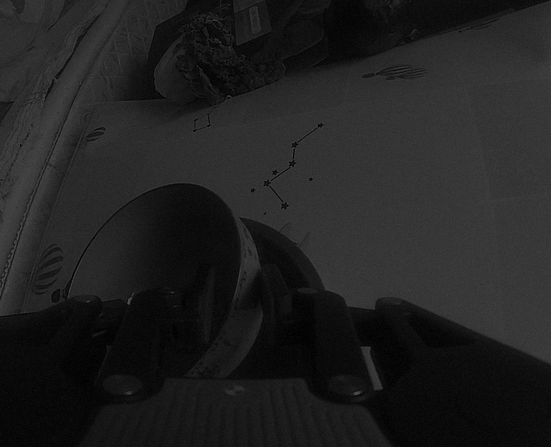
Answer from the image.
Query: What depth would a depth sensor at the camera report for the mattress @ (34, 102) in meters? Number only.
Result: 0.520
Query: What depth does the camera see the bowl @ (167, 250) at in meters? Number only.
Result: 0.191
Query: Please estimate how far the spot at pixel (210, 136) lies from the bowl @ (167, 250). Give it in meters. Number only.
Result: 0.196
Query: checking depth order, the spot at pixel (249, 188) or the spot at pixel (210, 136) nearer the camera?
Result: spot at pixel (249, 188)
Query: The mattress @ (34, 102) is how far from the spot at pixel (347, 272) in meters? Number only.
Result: 0.569
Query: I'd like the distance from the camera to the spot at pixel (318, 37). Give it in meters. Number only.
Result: 0.450
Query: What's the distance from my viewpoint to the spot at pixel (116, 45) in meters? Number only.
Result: 0.711
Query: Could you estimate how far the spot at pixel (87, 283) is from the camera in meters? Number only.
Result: 0.180
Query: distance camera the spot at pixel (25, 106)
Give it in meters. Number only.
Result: 0.516
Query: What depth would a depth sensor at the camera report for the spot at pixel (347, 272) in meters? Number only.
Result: 0.250
